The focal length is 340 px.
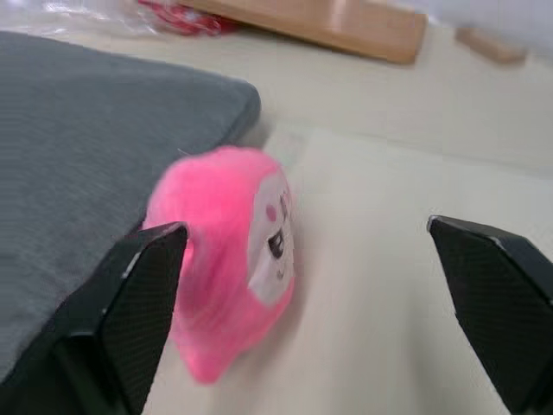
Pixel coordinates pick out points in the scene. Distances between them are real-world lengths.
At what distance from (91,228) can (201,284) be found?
8.0 centimetres

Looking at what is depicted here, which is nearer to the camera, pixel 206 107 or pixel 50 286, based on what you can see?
pixel 50 286

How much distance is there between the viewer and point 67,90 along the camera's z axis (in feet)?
0.73

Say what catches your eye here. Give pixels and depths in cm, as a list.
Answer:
- fuzzy pink plush (228, 284): 11.0 cm

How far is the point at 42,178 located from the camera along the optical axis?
171 mm

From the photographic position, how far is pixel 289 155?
0.840 feet

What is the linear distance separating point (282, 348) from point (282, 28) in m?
0.37

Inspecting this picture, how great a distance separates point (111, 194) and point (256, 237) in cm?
9.4

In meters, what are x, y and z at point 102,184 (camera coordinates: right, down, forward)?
(-0.091, -0.010, 0.174)

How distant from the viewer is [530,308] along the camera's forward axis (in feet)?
0.20

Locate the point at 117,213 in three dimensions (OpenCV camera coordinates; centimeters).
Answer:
(-7.7, 0.5, 16.2)

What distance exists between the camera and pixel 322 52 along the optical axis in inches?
16.04

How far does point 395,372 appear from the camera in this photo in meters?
0.14

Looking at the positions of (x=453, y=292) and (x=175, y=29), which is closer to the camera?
(x=453, y=292)

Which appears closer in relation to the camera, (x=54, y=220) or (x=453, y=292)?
(x=453, y=292)

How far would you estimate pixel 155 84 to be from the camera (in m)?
0.24

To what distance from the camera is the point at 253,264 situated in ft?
0.38
